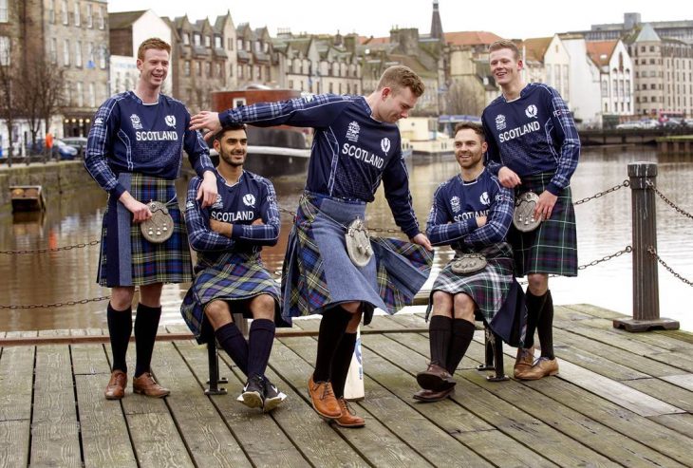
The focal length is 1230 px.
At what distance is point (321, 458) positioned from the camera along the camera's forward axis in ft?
16.2

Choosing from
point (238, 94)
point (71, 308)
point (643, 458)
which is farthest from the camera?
point (238, 94)

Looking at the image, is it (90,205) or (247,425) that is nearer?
(247,425)

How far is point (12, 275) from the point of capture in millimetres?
19141

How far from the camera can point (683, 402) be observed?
5891 millimetres

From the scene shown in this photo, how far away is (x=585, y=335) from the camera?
315 inches

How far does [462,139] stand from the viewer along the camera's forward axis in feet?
21.1

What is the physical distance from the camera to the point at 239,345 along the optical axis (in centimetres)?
582

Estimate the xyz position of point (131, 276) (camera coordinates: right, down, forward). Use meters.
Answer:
(-1.08, 0.21, 6.13)

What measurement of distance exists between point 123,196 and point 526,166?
215 cm

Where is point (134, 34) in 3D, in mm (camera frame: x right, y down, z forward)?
(-13774, -12942, 79625)

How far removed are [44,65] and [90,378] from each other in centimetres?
4927

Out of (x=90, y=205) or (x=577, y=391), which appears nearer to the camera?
(x=577, y=391)

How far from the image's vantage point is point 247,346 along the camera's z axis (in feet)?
19.2

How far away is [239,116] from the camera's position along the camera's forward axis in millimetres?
5613

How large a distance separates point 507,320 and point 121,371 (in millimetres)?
2001

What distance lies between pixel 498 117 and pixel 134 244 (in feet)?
6.74

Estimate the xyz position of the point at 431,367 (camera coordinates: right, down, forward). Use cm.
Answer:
(41, 65, 597)

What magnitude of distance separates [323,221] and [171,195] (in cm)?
99

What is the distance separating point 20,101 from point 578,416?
48839mm

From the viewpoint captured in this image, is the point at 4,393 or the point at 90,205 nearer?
the point at 4,393

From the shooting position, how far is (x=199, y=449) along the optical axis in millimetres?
5109

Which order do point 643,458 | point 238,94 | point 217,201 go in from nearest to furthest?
point 643,458 → point 217,201 → point 238,94
